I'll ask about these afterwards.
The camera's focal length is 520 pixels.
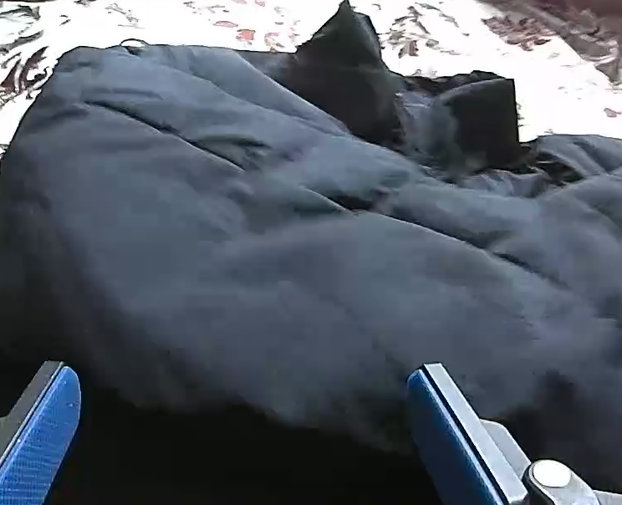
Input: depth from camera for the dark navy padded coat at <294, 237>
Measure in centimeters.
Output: 19.2
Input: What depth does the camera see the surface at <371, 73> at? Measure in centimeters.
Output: 38.6
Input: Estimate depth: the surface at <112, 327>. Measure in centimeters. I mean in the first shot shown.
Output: 15.5
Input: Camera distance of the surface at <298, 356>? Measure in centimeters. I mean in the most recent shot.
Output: 15.8
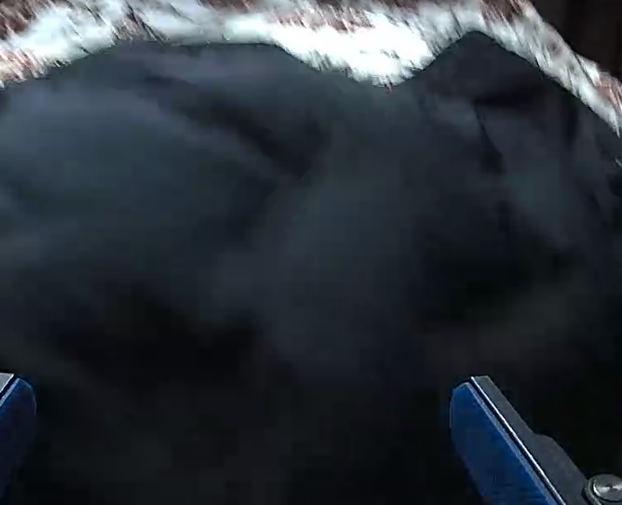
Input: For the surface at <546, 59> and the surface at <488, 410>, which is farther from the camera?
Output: surface at <546, 59>
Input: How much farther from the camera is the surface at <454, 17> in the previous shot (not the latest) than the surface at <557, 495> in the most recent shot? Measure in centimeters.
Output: 71.7
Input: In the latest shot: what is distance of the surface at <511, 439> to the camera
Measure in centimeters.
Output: 9.3
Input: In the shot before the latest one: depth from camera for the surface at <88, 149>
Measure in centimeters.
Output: 20.0
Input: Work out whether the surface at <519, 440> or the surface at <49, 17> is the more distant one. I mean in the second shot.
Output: surface at <49, 17>
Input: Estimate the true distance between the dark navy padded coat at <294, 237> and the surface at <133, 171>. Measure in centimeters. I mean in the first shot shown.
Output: 7.1
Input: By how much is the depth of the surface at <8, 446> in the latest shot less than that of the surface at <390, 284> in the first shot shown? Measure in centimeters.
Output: 9.4
